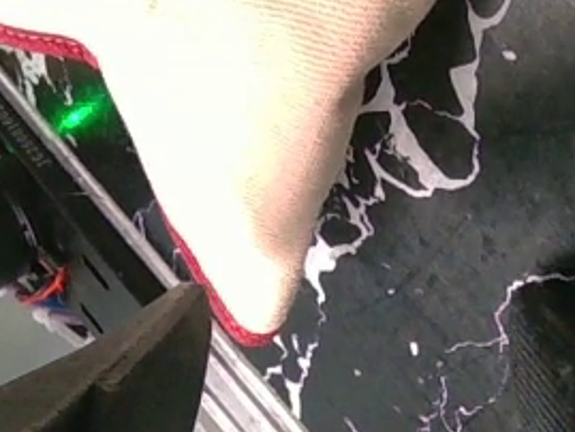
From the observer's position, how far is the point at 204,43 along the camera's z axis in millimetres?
145

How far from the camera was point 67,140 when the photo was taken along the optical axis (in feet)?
0.954

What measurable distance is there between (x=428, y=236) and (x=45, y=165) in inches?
7.17

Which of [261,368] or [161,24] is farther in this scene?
[261,368]

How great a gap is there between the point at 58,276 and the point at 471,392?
0.640 feet

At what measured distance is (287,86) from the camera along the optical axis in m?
0.134

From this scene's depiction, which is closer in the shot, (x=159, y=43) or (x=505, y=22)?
(x=505, y=22)

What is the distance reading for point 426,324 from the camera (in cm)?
18.0

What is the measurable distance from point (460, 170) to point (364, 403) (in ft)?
0.310

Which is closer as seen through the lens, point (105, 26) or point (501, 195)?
point (501, 195)

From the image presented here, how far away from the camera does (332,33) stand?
4.86 inches

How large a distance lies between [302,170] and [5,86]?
0.199 metres

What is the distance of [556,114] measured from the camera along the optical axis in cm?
12.4

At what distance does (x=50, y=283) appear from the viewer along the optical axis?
0.330 metres

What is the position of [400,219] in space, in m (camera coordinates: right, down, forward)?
(0.023, 0.001, 0.168)

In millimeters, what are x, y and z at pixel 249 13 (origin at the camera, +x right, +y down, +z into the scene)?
(-6, -32, 133)

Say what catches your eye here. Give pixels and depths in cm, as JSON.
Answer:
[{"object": "red-trimmed cuff", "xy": [223, 31], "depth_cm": 13.9}]

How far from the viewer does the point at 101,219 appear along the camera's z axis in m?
0.298
